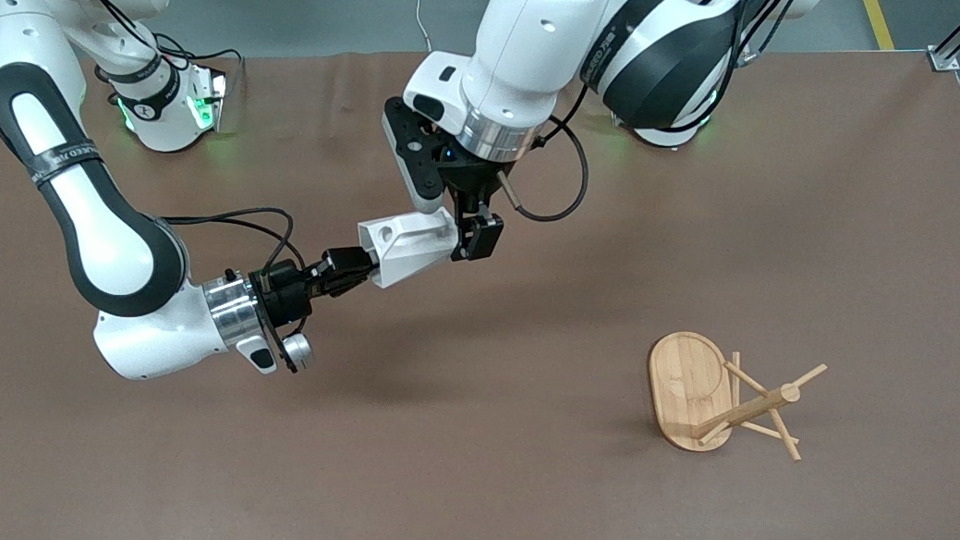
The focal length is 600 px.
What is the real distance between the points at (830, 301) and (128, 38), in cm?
138.0
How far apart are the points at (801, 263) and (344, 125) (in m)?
0.974
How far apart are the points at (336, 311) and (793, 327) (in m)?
0.864
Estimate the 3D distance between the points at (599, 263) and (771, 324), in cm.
33.6
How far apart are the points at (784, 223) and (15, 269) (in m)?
1.555
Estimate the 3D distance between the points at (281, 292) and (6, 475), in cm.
73.4
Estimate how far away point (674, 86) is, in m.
0.483
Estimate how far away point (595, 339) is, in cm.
113.4
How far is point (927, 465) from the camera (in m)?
1.041
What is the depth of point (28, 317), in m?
1.173
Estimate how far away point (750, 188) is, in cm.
124.4
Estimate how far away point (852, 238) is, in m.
1.205
